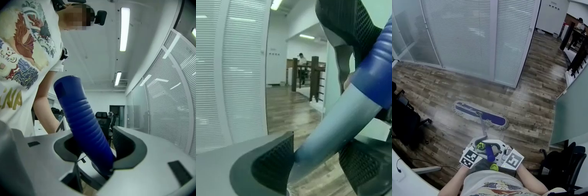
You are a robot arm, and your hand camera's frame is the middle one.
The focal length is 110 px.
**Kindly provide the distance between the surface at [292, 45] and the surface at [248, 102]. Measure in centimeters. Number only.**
402.0

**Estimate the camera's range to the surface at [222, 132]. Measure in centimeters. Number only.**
122.0

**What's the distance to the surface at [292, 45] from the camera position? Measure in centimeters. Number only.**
444.1

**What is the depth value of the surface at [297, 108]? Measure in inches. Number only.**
106.1

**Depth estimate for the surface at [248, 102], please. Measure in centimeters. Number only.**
124.8

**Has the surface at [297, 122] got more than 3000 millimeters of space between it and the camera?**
no

